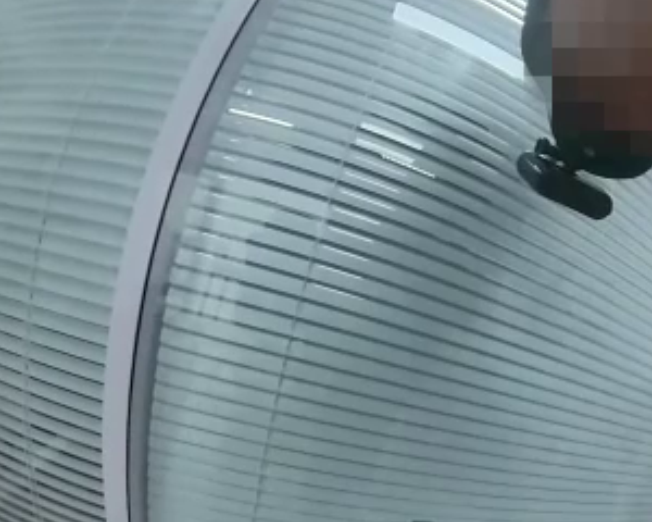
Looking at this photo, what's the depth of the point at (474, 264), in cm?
I'd estimate 35.5 cm.

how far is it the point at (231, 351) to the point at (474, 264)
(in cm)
29.0 cm or so.

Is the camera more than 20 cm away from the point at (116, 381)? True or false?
true

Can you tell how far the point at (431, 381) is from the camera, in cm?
Somewhere near 35.4 cm.

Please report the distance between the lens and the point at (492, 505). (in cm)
Approximately 34.4 cm.

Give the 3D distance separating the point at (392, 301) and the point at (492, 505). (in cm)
34.9 cm

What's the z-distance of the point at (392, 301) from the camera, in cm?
The depth is 35.7 cm.

